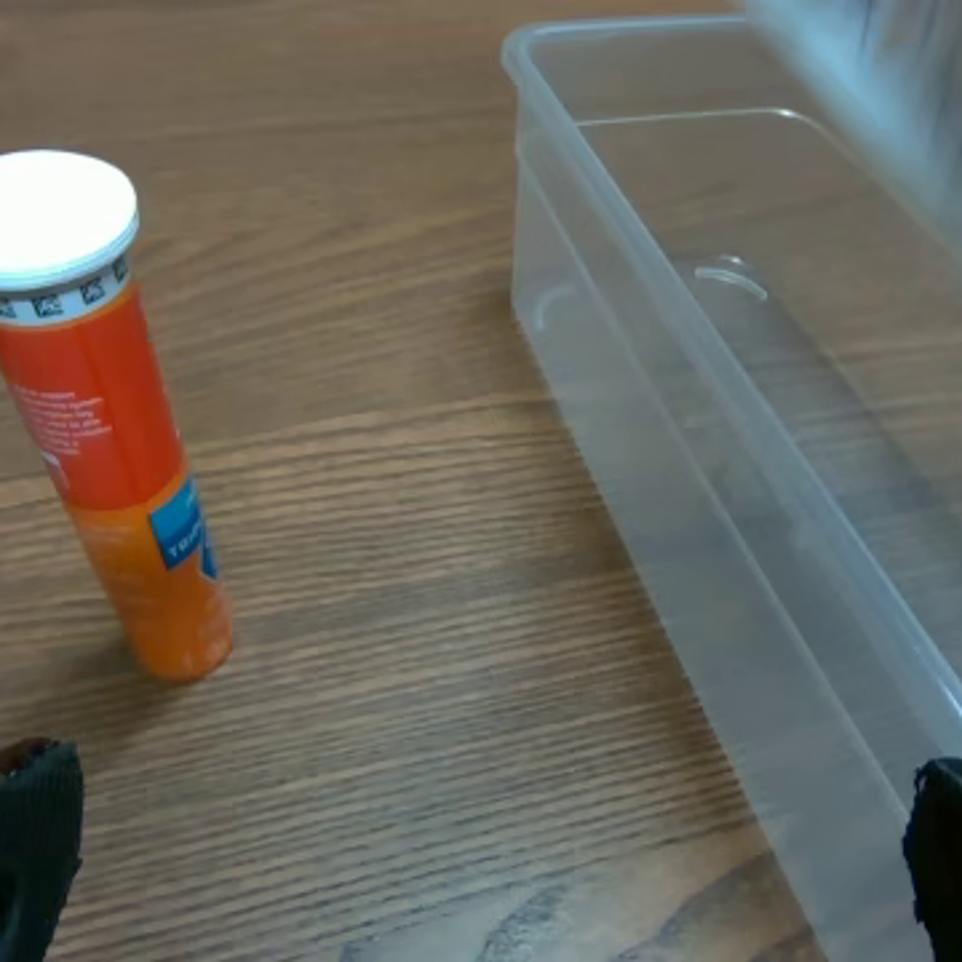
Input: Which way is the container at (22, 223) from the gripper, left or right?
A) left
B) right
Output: A
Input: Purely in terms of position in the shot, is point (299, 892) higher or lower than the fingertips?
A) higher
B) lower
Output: B
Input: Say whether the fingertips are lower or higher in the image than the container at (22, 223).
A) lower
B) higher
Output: A
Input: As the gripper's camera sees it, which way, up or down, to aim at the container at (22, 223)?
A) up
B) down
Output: A
